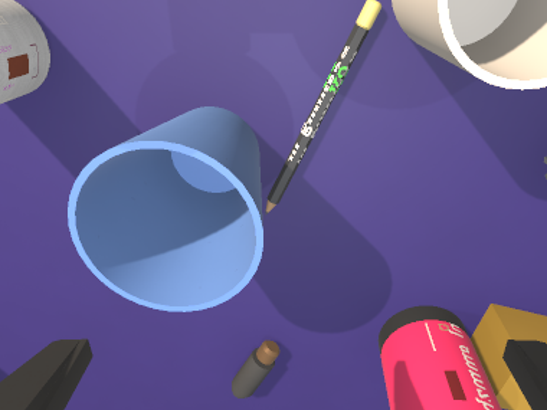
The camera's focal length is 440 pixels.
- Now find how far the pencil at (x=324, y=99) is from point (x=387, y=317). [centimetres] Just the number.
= 16.5
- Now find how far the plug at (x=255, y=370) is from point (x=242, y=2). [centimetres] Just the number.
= 24.3
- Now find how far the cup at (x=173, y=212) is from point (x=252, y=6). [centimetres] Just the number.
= 11.7
